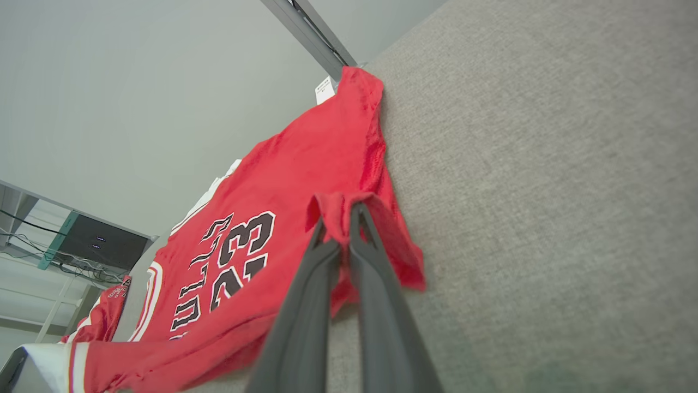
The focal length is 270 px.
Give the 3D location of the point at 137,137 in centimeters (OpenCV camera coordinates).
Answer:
(-55.9, -15.0, 69.4)

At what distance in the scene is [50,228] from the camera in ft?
5.17

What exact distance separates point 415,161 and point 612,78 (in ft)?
0.34

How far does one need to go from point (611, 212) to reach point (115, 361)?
1.118 ft

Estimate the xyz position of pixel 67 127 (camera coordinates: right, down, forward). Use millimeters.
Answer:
(-722, -171, 652)

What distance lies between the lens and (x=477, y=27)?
0.21 meters

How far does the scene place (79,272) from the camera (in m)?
1.76

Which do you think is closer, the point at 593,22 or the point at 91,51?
the point at 593,22

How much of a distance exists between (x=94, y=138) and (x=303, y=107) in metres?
0.57

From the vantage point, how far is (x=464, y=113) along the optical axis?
0.17 metres

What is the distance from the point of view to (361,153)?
0.20 m

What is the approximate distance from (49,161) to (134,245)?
4.889 feet

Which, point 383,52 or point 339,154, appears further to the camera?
point 383,52

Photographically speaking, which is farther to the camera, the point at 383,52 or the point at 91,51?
the point at 91,51

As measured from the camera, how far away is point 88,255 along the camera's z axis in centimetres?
169.9

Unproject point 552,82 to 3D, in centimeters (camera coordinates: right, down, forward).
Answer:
(11.1, -6.0, 14.0)

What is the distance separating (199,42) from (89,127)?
411mm

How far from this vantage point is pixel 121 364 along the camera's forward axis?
20.8 centimetres

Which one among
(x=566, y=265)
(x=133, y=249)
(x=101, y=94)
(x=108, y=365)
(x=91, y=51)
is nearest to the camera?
(x=566, y=265)

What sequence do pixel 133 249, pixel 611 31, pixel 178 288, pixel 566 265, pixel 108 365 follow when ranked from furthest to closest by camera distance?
pixel 133 249, pixel 178 288, pixel 108 365, pixel 611 31, pixel 566 265

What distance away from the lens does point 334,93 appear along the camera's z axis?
11.62 inches

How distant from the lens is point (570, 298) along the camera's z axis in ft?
0.32

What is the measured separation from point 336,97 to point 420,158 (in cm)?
14.2
